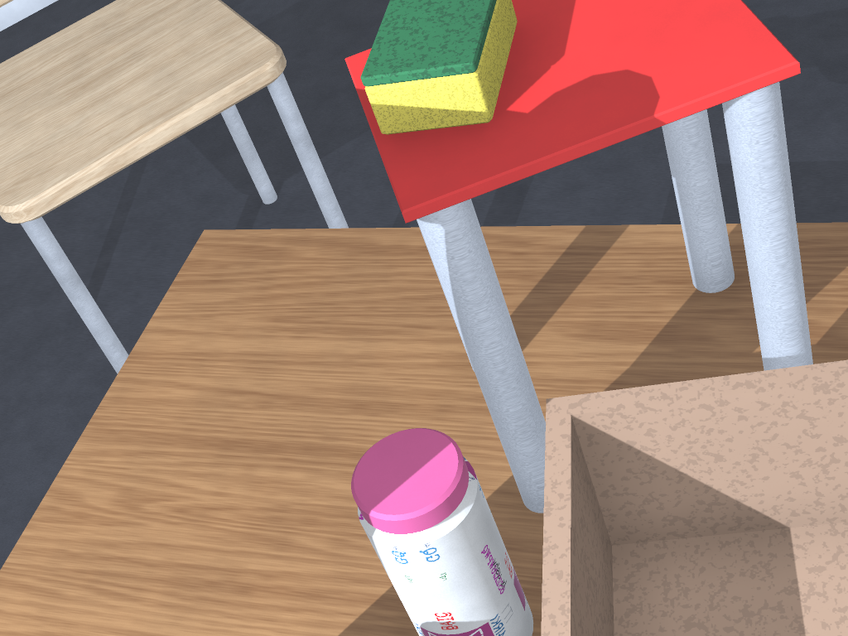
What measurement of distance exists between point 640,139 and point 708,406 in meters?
1.555

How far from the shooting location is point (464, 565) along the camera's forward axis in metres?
0.652

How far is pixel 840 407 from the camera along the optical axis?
2.166ft

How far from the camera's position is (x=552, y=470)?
658 mm

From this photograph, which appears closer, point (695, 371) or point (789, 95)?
point (695, 371)

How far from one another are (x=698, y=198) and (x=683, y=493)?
208 mm

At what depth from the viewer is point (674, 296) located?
35.18 inches

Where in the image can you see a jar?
[438,537]

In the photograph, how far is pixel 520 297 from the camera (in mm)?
937

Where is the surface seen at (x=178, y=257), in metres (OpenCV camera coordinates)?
(-0.435, -0.108, 2.304)

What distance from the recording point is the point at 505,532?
790mm

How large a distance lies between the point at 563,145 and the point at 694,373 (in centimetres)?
26.5

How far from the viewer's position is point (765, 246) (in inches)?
27.44

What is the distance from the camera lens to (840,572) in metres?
0.704

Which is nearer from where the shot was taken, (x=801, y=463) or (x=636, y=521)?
(x=801, y=463)

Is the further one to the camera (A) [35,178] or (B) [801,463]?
(A) [35,178]

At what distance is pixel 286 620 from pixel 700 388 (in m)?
0.296

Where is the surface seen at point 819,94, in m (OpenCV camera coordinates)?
(0.644, -0.364, 2.120)
